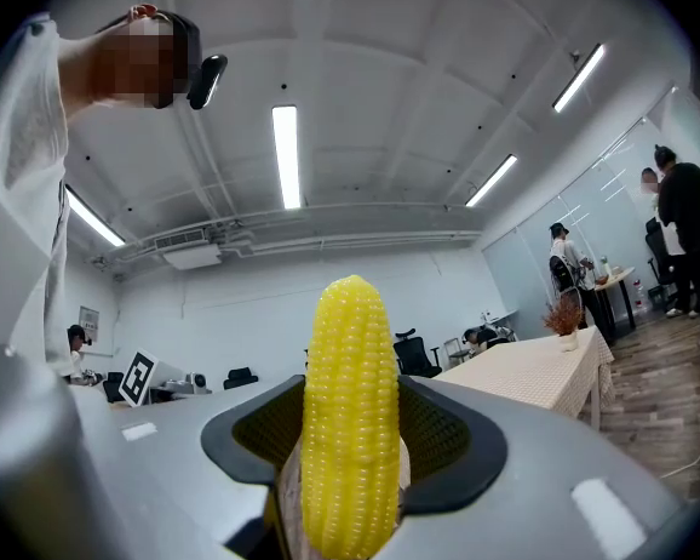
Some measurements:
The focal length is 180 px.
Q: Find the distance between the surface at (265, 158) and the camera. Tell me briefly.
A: The surface at (265, 158) lies at roughly 209 centimeters from the camera.
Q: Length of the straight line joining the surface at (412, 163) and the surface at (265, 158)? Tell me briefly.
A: The surface at (265, 158) lies at a distance from the surface at (412, 163) of about 241 centimeters.
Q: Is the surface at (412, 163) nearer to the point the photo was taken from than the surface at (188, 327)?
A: nope
